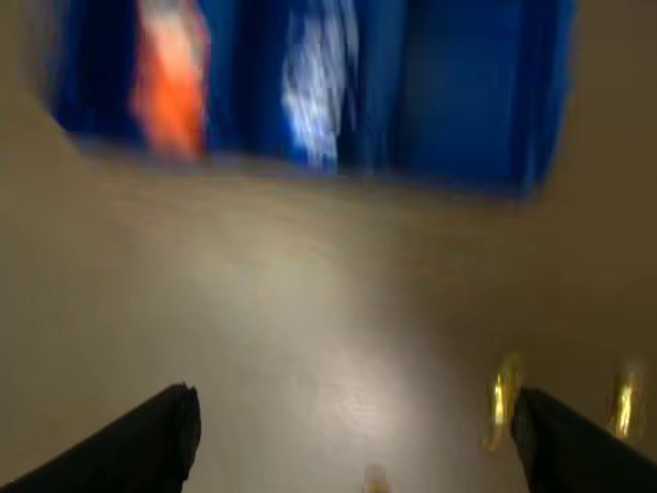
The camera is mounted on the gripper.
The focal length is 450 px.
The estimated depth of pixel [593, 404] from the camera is 30 cm.
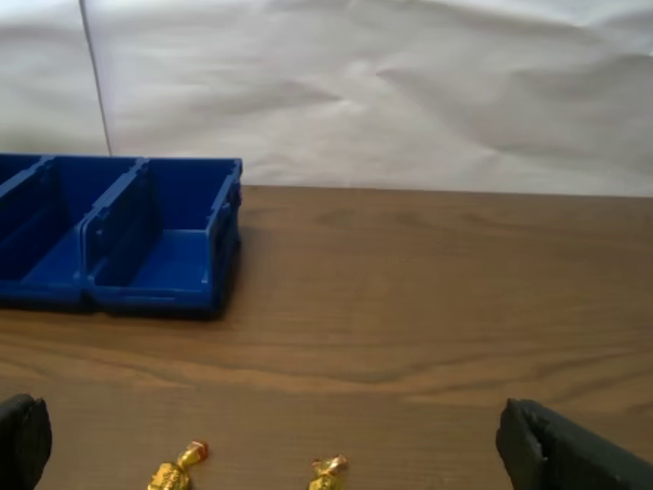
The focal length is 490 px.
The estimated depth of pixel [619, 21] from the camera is 50 cm.
